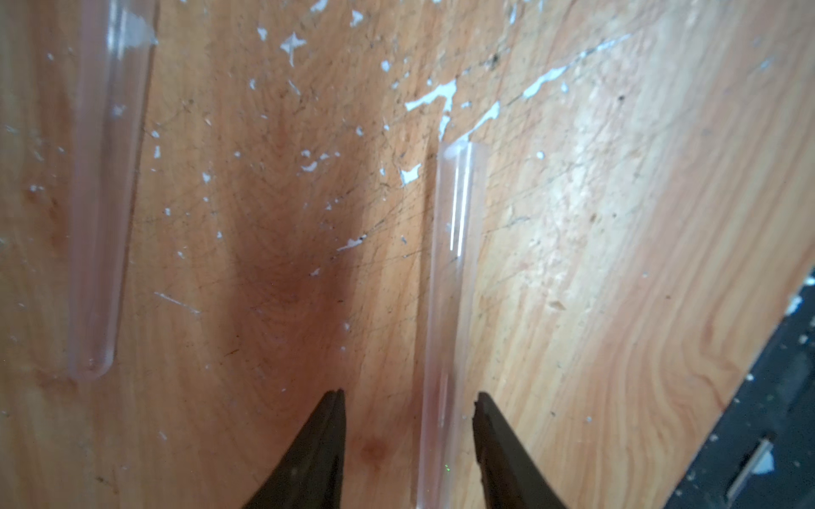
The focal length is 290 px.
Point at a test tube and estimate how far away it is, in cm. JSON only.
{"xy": [462, 158], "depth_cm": 9.1}
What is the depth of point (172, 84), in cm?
9.9
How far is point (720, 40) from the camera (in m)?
0.076
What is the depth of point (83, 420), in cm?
14.6
